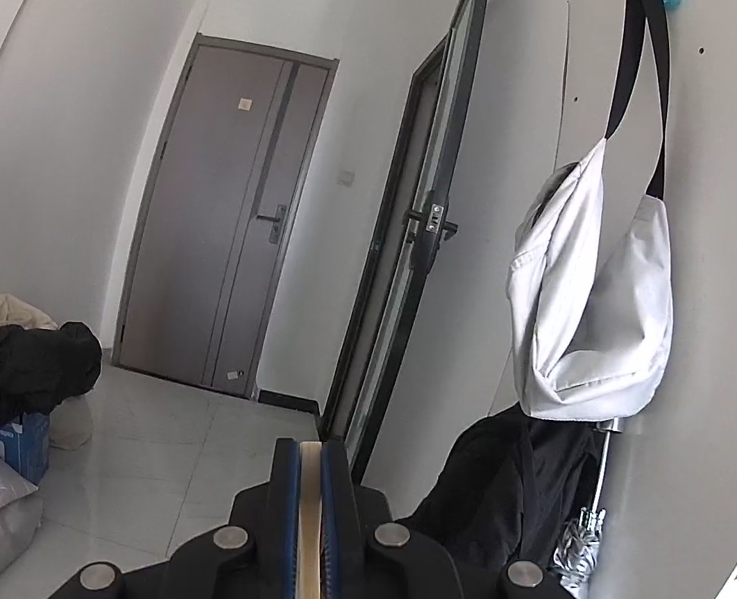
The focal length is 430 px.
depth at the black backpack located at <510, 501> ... 385 mm
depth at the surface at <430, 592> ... 60 mm
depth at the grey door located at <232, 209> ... 2227 mm
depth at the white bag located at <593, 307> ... 433 mm
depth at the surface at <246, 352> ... 2327 mm
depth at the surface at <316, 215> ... 2320 mm
